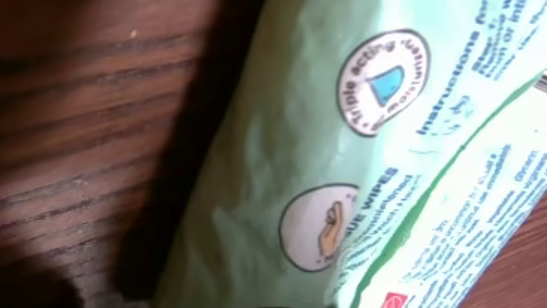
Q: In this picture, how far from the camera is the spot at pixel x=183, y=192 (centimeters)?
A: 8.7 centimeters
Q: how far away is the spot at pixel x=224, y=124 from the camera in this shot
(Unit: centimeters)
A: 7.3 centimeters
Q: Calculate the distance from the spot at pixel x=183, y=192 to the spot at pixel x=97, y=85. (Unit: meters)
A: 0.026 meters
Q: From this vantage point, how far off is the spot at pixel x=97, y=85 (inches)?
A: 2.7 inches
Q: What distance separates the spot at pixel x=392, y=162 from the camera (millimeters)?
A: 76 millimeters
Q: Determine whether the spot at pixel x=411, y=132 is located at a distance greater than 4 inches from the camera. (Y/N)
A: N
